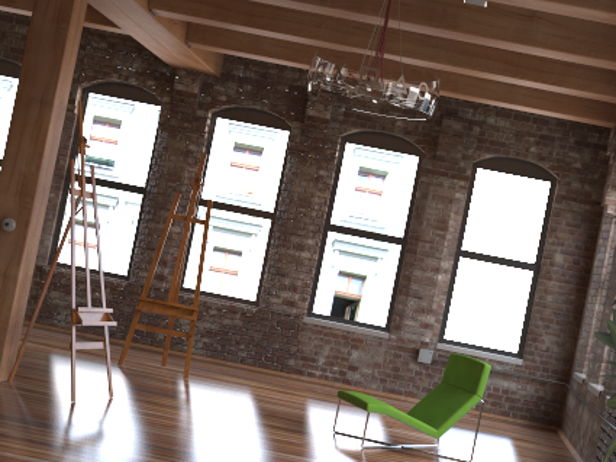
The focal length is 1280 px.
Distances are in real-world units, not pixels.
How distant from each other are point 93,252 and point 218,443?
6.41 metres

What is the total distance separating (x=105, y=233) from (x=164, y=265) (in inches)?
31.8

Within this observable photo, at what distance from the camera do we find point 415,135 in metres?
14.0

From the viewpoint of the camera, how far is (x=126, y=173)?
14607 millimetres

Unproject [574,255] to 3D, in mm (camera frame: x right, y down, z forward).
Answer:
(2905, 267, 13804)

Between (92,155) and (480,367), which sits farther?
(92,155)

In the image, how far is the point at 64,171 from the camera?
1458cm

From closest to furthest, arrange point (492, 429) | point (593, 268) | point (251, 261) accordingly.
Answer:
point (492, 429), point (593, 268), point (251, 261)

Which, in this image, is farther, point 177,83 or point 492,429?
point 177,83

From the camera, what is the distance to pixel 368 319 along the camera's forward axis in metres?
14.2

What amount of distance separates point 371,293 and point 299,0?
17.8 feet

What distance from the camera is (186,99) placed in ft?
46.7

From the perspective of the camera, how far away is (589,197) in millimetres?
13777

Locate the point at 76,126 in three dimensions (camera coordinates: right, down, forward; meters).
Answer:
(-2.57, -1.16, 14.66)

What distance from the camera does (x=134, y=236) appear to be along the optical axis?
14.5 m

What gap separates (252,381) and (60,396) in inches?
147

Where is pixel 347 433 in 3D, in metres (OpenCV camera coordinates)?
(0.31, 1.60, 10.13)

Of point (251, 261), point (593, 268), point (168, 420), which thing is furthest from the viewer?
point (251, 261)

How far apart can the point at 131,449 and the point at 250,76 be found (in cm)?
720

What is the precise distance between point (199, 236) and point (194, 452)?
658cm

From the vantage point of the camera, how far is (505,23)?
9178 millimetres

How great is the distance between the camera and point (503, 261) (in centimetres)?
1403

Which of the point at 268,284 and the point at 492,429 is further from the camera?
the point at 268,284
